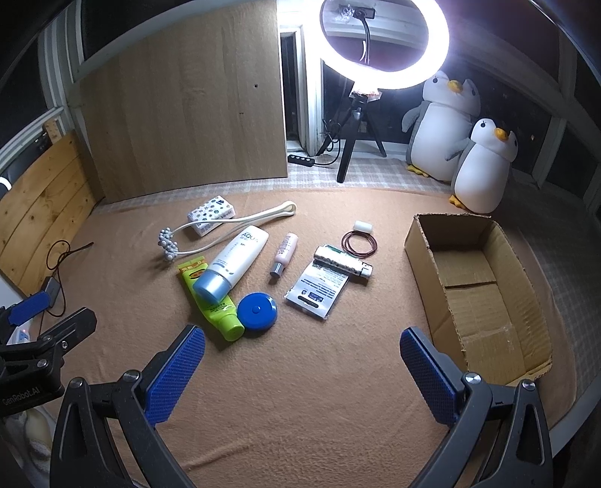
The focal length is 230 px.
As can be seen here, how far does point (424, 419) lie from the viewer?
0.186 metres

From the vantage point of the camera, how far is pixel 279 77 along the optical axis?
1.108 feet

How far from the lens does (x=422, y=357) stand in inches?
3.17

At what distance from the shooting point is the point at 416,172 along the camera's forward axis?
1.597ft

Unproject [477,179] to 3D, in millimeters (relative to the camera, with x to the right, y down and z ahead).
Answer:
(340, -155, 332)

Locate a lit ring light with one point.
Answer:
[385, 45]

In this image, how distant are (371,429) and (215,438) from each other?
17.0 cm

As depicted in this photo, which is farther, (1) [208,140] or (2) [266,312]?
(1) [208,140]

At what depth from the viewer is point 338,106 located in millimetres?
440

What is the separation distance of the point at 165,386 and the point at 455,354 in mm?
244

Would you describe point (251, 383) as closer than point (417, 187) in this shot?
Yes

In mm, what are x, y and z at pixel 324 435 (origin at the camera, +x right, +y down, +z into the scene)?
(24, 183, 190)

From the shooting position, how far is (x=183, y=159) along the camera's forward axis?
0.445m

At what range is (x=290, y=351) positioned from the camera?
25.3 centimetres

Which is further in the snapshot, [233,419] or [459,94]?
[459,94]

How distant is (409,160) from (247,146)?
391mm

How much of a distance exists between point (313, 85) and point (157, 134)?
0.372 metres

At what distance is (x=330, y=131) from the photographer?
0.468 meters
